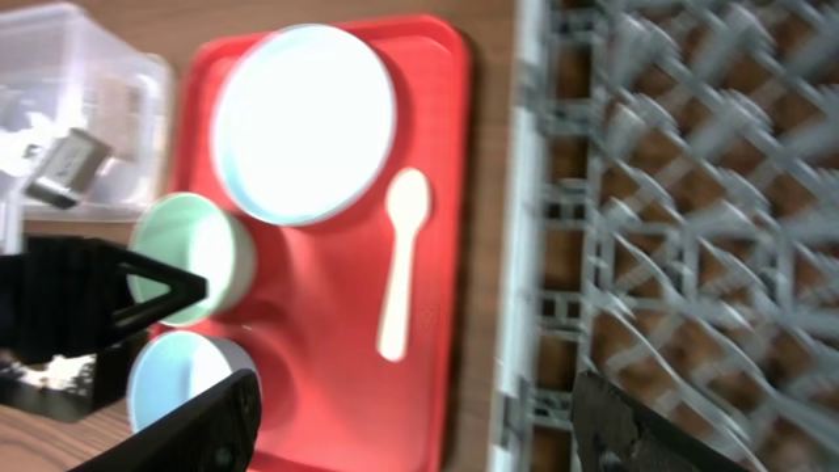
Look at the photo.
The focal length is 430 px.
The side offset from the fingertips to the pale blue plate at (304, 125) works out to 0.106 m to the left.
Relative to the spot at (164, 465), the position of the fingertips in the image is higher.
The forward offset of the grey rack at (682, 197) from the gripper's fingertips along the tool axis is 0.205 m.
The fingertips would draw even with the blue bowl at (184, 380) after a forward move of 0.241 m.
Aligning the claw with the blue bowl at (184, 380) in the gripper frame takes 0.226 m to the left and 0.228 m down.
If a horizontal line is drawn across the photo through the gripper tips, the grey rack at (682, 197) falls above it.
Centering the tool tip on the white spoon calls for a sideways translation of 0.014 m to the left.
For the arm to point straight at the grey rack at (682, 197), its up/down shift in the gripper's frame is 0.026 m down.
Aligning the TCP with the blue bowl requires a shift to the left.
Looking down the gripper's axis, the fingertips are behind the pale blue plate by 0.331 m.
